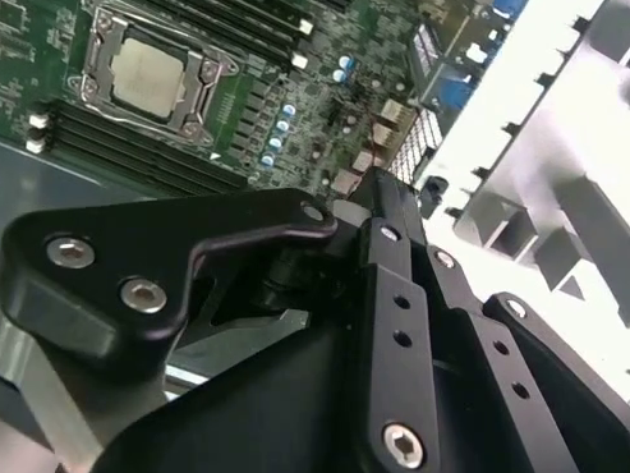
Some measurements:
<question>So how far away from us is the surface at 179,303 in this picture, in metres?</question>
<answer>0.078 m.</answer>
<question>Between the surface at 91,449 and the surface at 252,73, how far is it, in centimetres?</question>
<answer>29.9 cm.</answer>
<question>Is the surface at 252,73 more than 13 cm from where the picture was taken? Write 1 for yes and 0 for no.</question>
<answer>1</answer>
